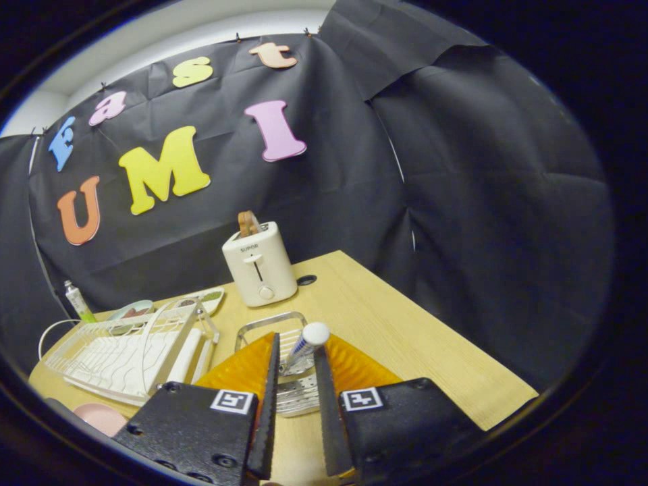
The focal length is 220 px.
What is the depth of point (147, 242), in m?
0.657
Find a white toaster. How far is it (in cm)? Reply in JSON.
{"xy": [254, 254], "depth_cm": 41.1}
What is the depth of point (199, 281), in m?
0.724
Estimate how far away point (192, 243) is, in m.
0.694
